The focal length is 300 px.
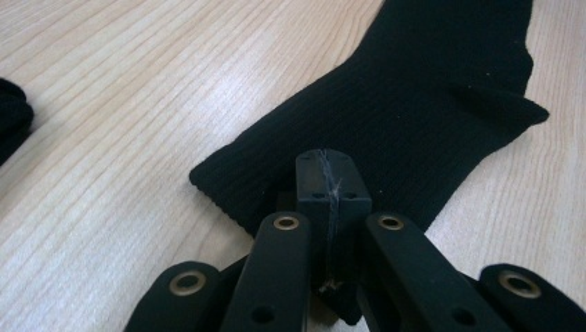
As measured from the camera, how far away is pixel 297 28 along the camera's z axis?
0.154 m

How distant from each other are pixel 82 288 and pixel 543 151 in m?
0.192

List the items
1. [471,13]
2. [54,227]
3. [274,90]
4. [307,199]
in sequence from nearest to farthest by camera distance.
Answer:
[307,199] < [54,227] < [274,90] < [471,13]

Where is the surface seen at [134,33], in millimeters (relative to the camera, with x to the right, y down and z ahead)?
(-74, -61, 138)

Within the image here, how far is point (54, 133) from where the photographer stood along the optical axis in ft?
0.366

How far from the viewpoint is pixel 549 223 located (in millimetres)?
121

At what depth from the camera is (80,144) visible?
0.364 ft

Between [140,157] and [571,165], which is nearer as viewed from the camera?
[140,157]

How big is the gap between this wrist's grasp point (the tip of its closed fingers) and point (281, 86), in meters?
0.051

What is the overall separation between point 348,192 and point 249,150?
0.037 m

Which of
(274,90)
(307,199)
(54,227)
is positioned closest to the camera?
(307,199)

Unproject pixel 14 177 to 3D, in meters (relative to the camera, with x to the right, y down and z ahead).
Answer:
(-0.096, 0.004, 0.103)

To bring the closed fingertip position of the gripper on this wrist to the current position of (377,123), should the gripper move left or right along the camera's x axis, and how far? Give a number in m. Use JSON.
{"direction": "right", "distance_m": 0.023}

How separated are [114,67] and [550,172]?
0.198 meters

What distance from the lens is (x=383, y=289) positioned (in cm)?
6.8

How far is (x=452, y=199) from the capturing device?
11.3cm

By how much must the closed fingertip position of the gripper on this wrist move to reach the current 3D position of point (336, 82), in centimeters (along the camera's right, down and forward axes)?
(0.9, -4.3, 1.2)

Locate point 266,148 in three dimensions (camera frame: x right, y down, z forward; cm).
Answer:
(-0.9, -0.6, 9.9)

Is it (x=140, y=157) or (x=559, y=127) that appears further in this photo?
(x=559, y=127)

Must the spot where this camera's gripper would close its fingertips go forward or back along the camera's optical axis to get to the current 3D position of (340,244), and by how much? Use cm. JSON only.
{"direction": "back", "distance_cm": 3.5}

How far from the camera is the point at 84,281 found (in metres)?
0.091

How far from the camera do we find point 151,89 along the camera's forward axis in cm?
12.6

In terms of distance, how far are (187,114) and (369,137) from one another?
0.073m

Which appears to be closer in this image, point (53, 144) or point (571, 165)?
point (53, 144)

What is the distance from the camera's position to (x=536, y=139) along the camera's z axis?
141mm

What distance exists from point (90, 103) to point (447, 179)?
0.455 feet

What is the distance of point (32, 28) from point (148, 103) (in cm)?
6.7
